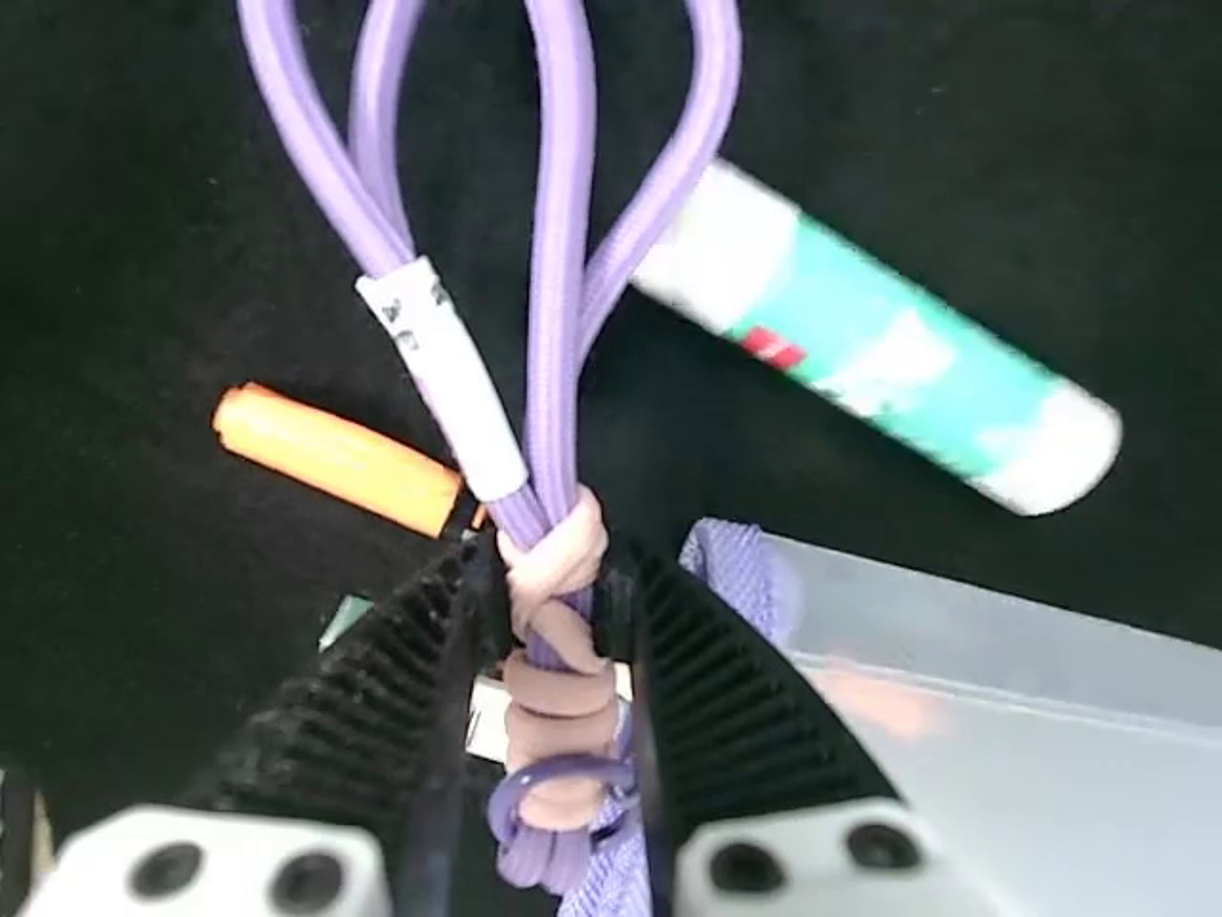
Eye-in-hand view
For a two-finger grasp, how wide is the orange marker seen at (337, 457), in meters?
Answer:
0.013 meters
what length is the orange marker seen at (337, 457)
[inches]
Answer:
1.9 inches
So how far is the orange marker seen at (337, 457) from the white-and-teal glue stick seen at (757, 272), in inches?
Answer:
3.0 inches
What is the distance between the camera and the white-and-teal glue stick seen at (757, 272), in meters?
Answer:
0.127 meters
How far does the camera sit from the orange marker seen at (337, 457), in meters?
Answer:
0.150 meters
